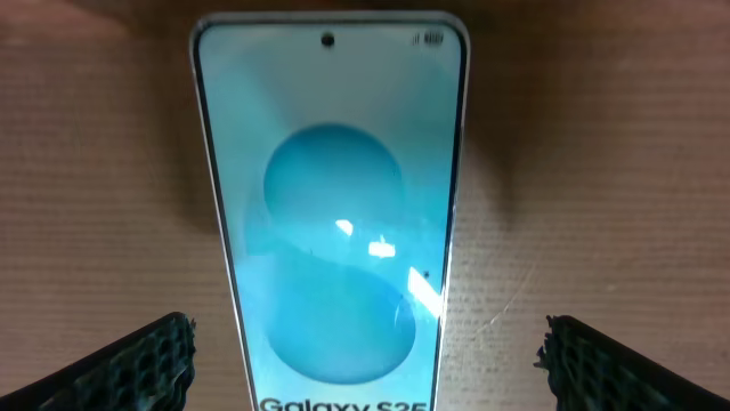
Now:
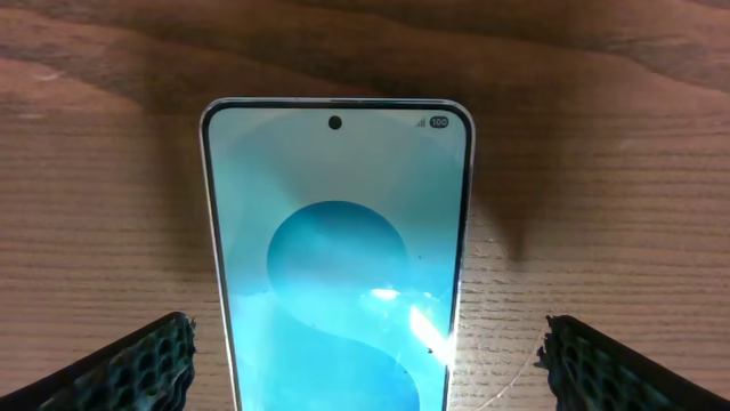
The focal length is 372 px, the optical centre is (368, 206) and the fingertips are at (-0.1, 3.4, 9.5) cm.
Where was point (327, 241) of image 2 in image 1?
[323, 169]
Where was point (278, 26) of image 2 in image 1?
out of view
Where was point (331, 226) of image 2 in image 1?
[325, 152]
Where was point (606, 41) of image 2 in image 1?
out of view
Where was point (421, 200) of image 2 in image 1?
[416, 123]
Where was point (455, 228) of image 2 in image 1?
[449, 153]
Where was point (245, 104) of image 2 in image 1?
[235, 21]
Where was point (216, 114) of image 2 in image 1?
[205, 33]
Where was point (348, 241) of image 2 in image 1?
[343, 168]
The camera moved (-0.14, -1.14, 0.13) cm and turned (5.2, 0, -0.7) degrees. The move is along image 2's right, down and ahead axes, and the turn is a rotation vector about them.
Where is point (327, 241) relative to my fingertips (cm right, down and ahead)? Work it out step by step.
Match in image 1: (323, 169)
Lens distortion: small
Corrected for the turn = (323, 169) rotated by (-5.2, 0, 0.7) degrees = (323, 202)
Parallax in y = 202 - 241 = -39 px
Pixels from centre = 202 - 206 = -4 px
Depth = (focal length · move down - pixels from centre · move ahead) / parallax = (372 · (-1.14) - (-4) · 0.13) / (-39) = (-424.08 - (-0.52)) / (-39) = -423.56 / (-39) = 10.9 cm
Right of the camera = (x - centre x) · depth / focal length = (327 - 368) · 10.9 / 372 = -1.2 cm
Down from the camera = (y - centre y) · depth / focal length = (241 - 206) · 10.9 / 372 = 1.0 cm
From the fingertips = (right, down, depth) - fingertips = (-1.2, 1.0, 10.9) - (-0.1, 3.4, 9.5) = (-1.1, -2.4, 1.4) cm
Is that point where the fingertips would close? no
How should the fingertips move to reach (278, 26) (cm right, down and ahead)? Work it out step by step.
Match in image 1: out of view, so can't triangulate
Depth ≈ 9.4 cm
Right of the camera = (x - centre x) · depth / focal length = (278 - 368) · 9.4 / 372 = -2.3 cm
Down from the camera = (y - centre y) · depth / focal length = (26 - 206) · 9.4 / 372 = -4.5 cm
From the fingertips = (right, down, depth) - fingertips = (-2.3, -4.5, 9.4) - (-0.1, 3.4, 9.5) = (-2.2, -7.9, -0.1) cm
Is that point where the fingertips would close? no
